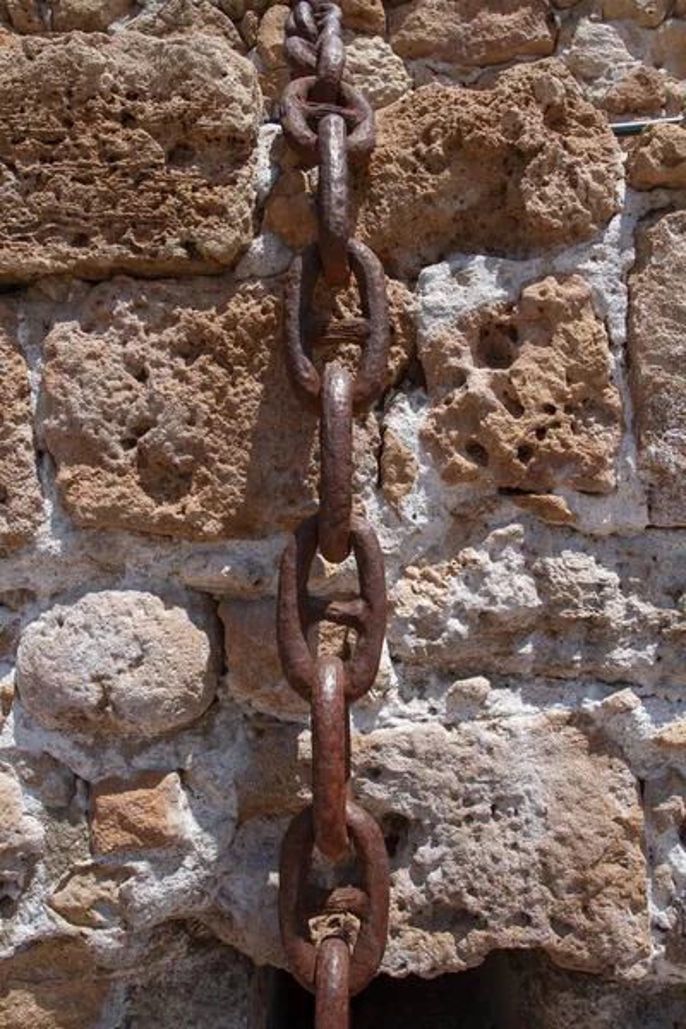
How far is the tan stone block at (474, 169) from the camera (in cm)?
103.2
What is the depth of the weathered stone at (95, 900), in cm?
102.1
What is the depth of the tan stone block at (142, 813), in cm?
102.0
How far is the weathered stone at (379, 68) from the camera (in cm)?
110.3
